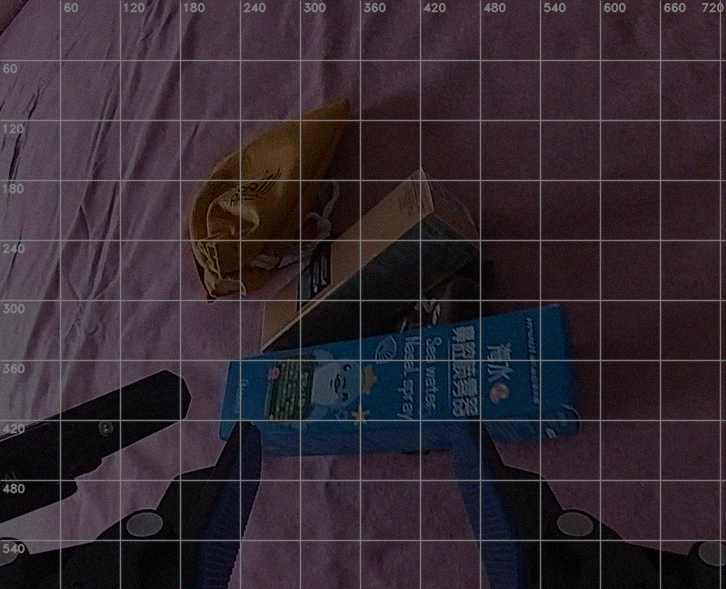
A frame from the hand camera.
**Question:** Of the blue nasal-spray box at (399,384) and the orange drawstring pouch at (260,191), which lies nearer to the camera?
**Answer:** blue nasal-spray box

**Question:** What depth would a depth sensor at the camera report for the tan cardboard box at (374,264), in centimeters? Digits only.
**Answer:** 22.3

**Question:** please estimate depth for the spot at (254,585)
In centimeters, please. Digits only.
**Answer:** 28.5

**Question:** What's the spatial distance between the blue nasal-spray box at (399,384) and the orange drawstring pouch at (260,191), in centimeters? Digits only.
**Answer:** 14.5

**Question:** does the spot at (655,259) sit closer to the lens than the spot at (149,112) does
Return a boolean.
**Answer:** True

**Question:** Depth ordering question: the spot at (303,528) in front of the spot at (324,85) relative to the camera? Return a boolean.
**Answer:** True

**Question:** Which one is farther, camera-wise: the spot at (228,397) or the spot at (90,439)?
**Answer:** spot at (228,397)

